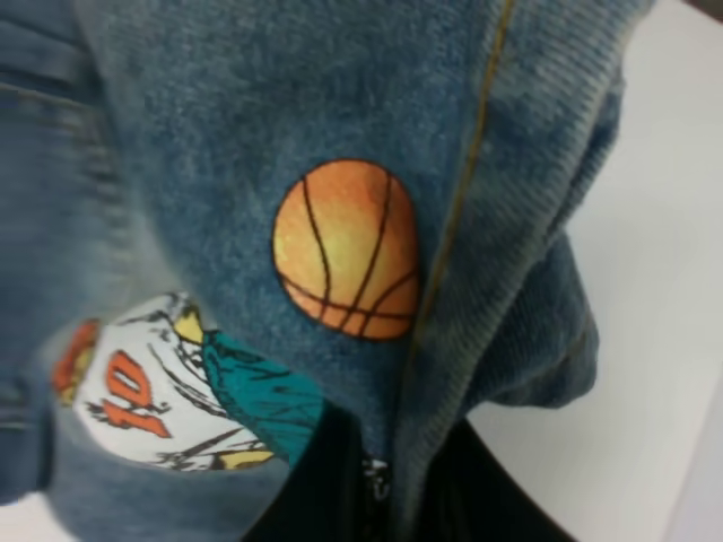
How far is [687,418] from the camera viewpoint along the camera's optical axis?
1.391 feet

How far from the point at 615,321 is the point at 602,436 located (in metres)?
0.069

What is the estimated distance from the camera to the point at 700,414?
1.400ft

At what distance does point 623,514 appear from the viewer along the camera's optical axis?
42.0 centimetres

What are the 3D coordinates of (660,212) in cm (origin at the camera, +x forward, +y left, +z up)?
(38.3, -16.3, 3.3)

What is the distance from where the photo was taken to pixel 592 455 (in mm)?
400

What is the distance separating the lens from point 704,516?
45.1 cm

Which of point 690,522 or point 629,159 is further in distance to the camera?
point 690,522

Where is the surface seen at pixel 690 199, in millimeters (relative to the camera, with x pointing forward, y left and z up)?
(390, -183, 41)

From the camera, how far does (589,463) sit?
0.400 meters

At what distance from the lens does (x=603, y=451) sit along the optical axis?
40.3 centimetres

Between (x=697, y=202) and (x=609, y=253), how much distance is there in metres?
0.065

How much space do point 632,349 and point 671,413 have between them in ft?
0.187

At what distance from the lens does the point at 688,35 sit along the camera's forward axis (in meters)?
0.367

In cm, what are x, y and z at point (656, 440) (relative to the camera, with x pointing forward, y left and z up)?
(41.8, -17.6, -10.1)

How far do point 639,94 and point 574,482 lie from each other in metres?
0.218

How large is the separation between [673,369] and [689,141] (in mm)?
133

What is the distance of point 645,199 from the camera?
378mm

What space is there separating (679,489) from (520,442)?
13.1 centimetres
